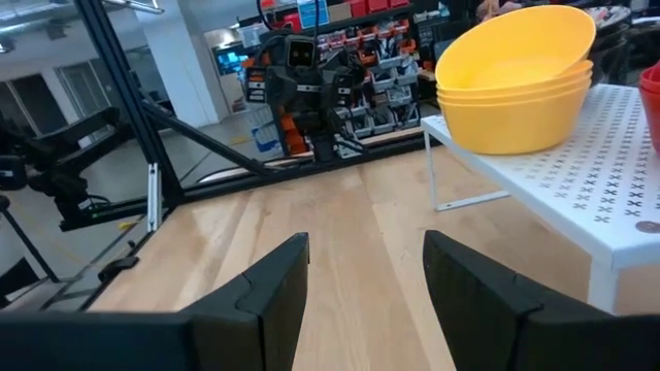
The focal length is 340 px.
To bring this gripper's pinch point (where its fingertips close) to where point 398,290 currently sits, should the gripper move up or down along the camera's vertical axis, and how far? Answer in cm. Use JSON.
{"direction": "down", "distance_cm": 9.2}

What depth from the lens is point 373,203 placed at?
56.4 cm

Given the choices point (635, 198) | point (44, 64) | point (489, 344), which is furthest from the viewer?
point (44, 64)

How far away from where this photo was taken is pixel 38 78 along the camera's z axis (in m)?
3.796

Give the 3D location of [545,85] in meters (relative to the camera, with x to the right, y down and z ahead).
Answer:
(0.154, -0.075, 0.241)

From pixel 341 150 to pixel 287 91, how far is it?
285 mm

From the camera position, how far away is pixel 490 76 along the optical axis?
32.2 centimetres

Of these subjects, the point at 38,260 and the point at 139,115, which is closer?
the point at 139,115

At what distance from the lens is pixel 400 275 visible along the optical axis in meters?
0.382

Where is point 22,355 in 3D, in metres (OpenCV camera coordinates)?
(-0.034, 0.018, 0.036)

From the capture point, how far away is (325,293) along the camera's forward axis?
0.382 metres

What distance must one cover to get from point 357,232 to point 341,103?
0.245 m

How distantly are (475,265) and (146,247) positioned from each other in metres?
0.647

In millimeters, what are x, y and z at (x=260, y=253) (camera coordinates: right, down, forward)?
(-106, 96, 497)

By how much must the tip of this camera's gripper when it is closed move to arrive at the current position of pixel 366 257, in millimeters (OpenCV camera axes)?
(34, 70, 320)

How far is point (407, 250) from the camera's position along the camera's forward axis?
42.2 cm

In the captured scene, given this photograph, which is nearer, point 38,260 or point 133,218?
point 133,218

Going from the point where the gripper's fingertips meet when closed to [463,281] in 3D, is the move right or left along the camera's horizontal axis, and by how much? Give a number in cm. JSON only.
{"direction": "right", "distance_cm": 2.1}

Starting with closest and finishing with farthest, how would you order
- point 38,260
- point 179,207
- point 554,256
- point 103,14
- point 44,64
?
point 554,256 < point 103,14 < point 179,207 < point 38,260 < point 44,64

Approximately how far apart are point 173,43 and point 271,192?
4706mm

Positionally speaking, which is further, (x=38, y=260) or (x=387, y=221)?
(x=38, y=260)

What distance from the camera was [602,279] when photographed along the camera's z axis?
0.556 feet

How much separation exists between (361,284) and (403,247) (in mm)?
82

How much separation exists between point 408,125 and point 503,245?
7.045ft

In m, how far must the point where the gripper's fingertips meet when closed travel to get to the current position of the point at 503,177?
0.184

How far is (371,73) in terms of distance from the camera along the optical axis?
233.0 cm

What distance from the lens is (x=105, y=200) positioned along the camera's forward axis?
807 millimetres
